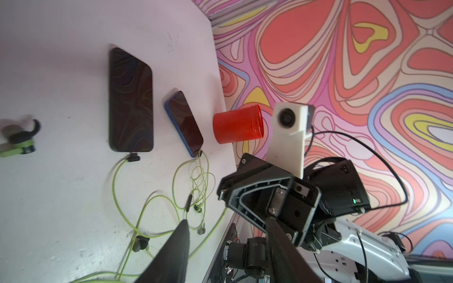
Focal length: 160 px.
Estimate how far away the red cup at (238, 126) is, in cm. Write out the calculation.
Real size ~ 9.7 cm
Opposite edges: (235, 110), (242, 141)
Size in pixels = sqrt((242 - 235)**2 + (141 - 110)**2) = 32 px
Depth = focal length * real size / size in pixels = 160 * 9.7 / 32 = 48.5 cm
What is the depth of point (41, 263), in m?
0.148
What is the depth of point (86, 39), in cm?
20.6
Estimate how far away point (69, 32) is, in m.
0.190
